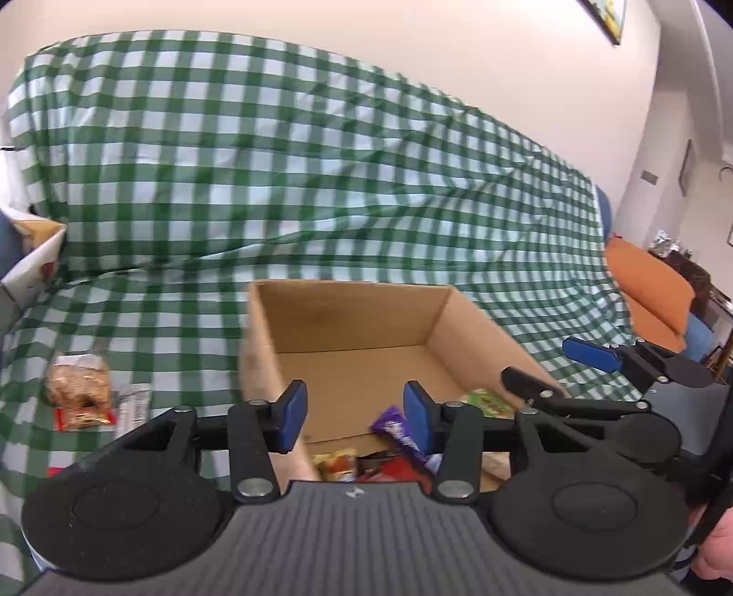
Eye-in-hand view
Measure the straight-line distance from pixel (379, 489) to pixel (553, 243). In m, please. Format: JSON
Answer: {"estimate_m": 1.118}
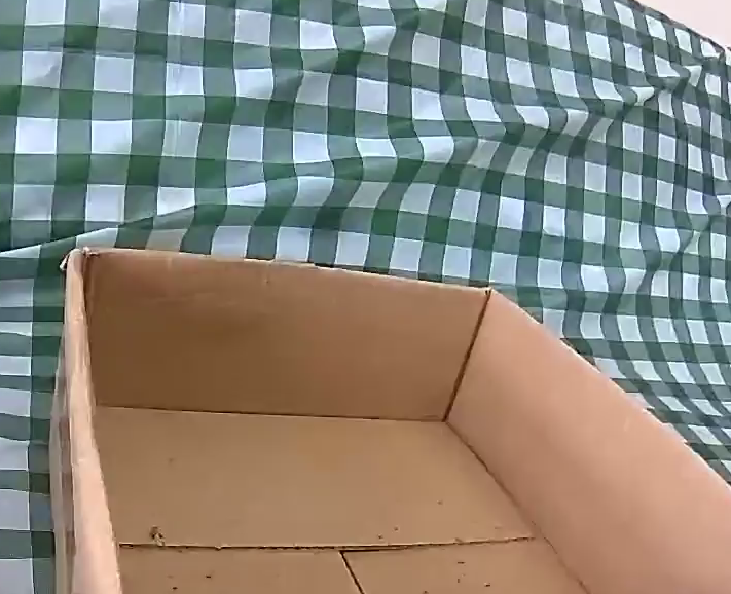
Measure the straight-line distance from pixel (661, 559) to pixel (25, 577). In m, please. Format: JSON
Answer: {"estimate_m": 0.325}
